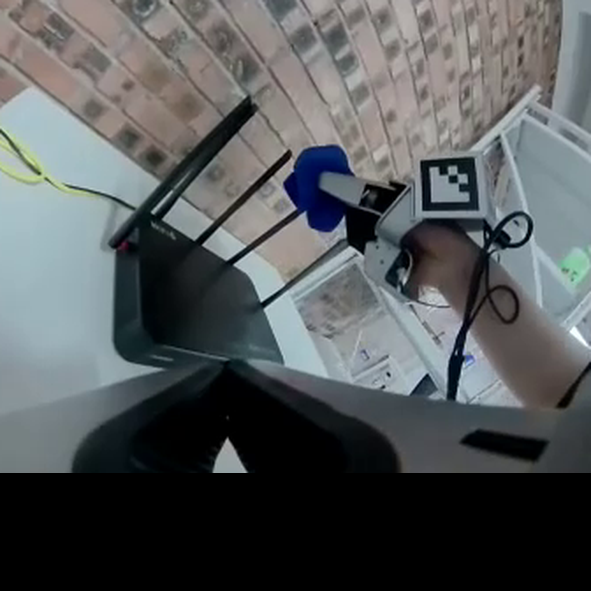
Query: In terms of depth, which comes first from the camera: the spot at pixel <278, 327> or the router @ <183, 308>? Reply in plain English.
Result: Weighing the spot at pixel <278, 327> against the router @ <183, 308> for camera distance, the nearer is the router @ <183, 308>.
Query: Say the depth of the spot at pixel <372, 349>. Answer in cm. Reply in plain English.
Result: Seen from the camera, the spot at pixel <372, 349> lies at a depth of 167.7 cm.
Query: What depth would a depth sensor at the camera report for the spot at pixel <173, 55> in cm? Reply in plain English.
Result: In this image, the depth of the spot at pixel <173, 55> is roughly 34.8 cm.
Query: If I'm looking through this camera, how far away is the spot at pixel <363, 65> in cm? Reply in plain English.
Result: The camera depth at the spot at pixel <363, 65> is 53.4 cm.
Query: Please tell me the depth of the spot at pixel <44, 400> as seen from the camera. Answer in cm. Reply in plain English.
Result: Looking through the camera, the spot at pixel <44, 400> is about 10.8 cm away.
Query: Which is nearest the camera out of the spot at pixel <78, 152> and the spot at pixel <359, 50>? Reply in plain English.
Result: Comparing how far the spot at pixel <78, 152> and the spot at pixel <359, 50> are from the camera, the nearer is the spot at pixel <78, 152>.
